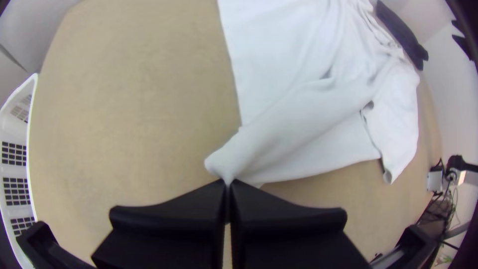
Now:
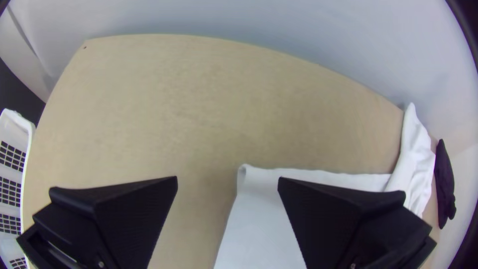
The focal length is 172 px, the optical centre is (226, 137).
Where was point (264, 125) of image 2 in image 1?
out of view
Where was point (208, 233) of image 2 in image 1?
[174, 19]
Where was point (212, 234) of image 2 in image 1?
[176, 18]
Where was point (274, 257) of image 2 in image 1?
[222, 19]
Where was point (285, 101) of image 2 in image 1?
out of view
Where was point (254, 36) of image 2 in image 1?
out of view
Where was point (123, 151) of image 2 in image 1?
[117, 17]
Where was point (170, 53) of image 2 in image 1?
out of view
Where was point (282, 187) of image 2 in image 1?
on the gripper
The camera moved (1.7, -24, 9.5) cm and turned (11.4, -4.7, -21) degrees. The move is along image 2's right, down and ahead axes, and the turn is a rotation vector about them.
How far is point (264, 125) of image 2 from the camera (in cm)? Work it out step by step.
Match in image 1: out of view, so can't triangulate
Estimated depth ≈ 18.9 cm
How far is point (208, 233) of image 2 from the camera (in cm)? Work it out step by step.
Match in image 1: (174, 19)
Lens distortion: too large to triangulate
Estimated depth ≈ 14.7 cm
